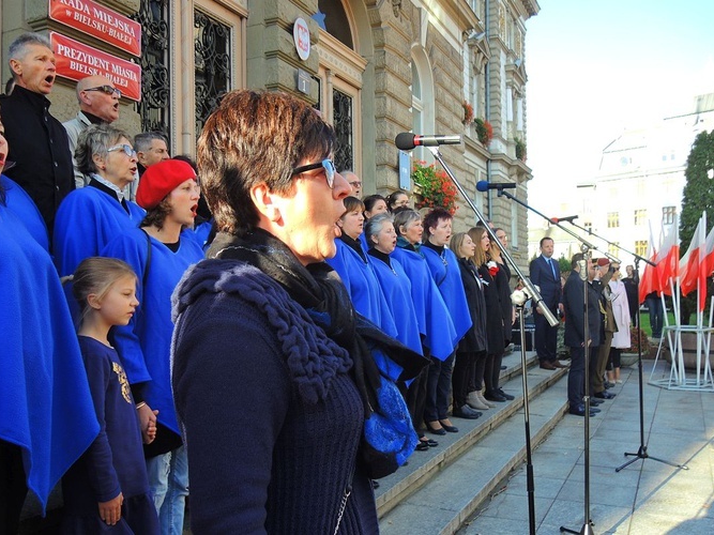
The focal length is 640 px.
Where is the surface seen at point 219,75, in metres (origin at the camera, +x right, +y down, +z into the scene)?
(-1.56, -2.18, 7.22)

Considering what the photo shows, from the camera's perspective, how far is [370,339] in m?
1.54

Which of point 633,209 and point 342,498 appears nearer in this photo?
point 342,498

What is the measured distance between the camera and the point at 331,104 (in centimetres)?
973

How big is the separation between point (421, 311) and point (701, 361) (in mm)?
9129

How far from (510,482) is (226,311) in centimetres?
505

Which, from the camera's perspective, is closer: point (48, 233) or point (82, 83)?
point (48, 233)

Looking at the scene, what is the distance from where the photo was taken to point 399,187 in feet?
35.5

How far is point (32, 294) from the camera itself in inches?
84.0

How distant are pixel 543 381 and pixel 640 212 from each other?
6379 centimetres

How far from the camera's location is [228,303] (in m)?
1.23

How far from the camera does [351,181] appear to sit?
498 cm

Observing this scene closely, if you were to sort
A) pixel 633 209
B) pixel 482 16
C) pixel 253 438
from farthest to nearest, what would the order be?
pixel 633 209 > pixel 482 16 > pixel 253 438

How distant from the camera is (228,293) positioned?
48.8 inches

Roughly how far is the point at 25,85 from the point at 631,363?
42.1 feet

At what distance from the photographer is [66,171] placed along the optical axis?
326 centimetres

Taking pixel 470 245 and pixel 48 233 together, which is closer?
pixel 48 233

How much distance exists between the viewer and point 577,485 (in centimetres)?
560

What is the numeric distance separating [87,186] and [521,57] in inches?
1208

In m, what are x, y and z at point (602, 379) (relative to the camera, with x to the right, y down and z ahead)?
(3.77, 1.72, 9.76)

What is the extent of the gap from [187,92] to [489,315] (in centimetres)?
426

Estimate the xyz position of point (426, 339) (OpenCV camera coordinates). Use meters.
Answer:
(0.65, 0.67, 5.93)

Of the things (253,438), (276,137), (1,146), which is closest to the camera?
(253,438)
